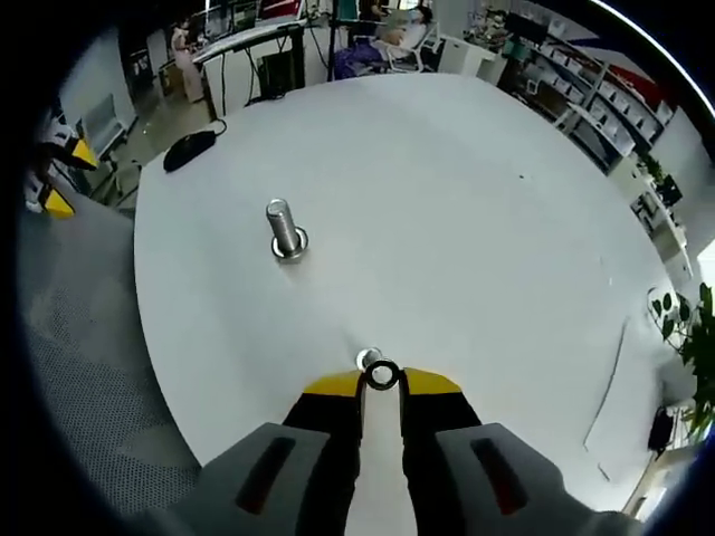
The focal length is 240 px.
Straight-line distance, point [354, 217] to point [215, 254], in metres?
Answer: Approximately 0.161 m.
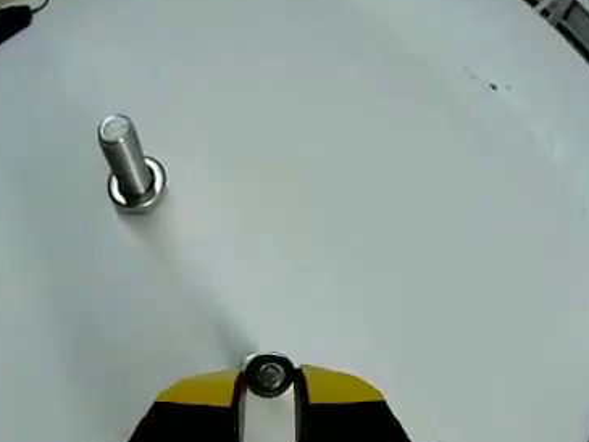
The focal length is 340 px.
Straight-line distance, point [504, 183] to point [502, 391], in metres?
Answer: Approximately 0.177 m.
